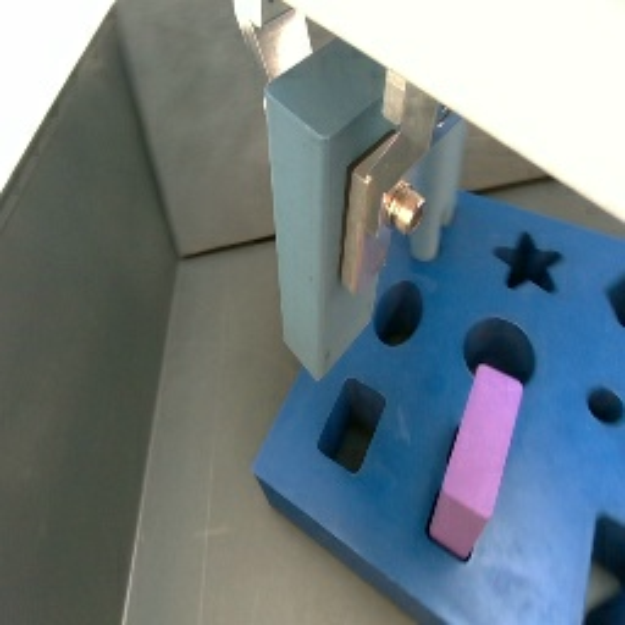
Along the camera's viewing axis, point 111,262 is 0.314m out.
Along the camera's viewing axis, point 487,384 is 0.179m out.
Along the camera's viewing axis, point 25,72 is 0.339m out.
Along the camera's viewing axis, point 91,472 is 0.255m out.
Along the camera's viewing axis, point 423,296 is 0.272m out.
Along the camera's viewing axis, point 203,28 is 0.366m out.
